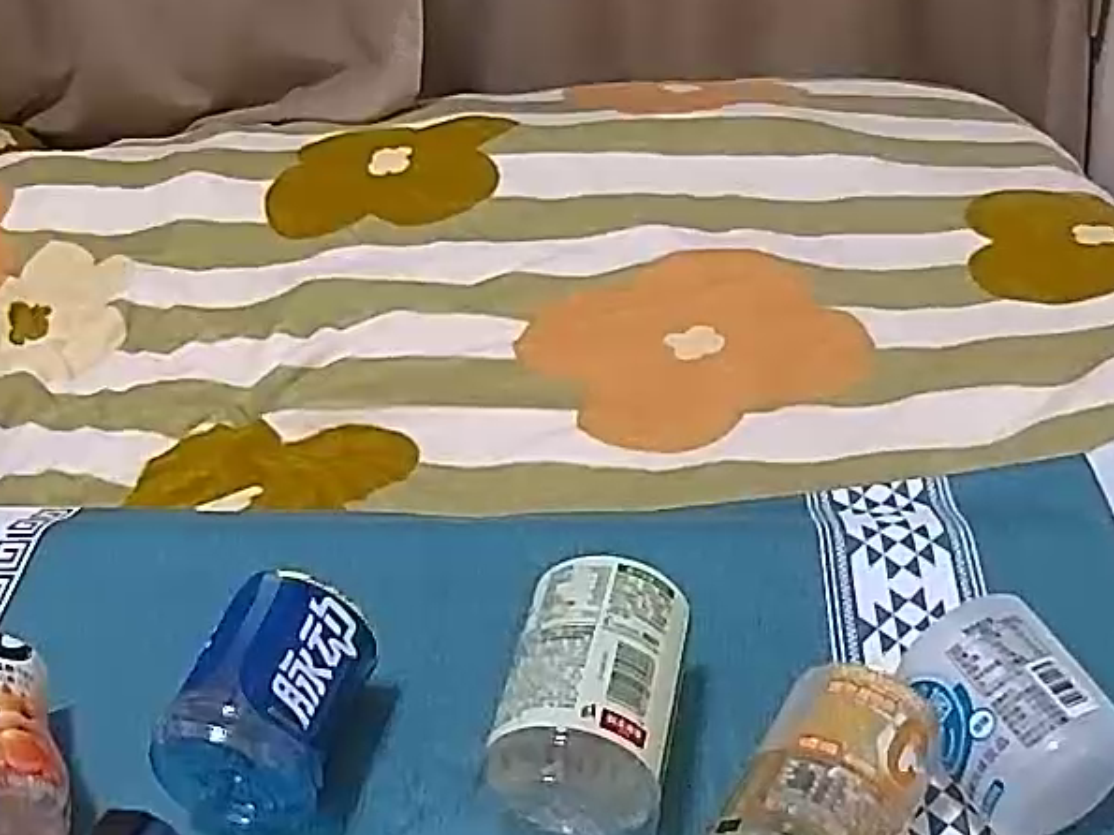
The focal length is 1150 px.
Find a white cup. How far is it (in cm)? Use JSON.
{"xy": [1019, 716], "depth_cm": 36.8}
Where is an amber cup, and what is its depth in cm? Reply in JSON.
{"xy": [826, 804], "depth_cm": 34.5}
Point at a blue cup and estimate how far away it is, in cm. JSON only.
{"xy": [270, 706], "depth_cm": 38.0}
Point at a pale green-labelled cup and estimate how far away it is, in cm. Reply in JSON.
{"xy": [592, 719], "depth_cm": 36.8}
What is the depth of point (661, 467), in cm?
85.4
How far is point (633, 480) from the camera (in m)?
0.843
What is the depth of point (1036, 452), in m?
0.813
